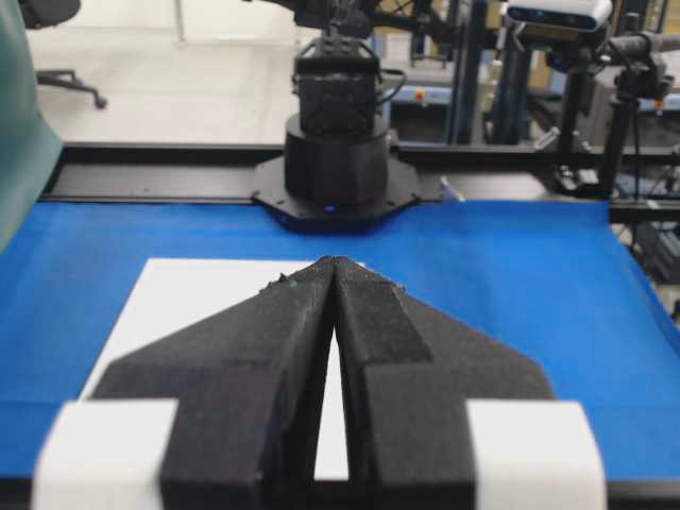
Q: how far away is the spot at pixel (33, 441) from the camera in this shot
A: about 9.2 cm
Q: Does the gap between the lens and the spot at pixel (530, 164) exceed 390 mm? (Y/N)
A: Y
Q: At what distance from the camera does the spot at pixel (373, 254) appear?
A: about 71.9 cm
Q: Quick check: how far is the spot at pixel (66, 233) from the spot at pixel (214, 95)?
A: about 278.5 cm
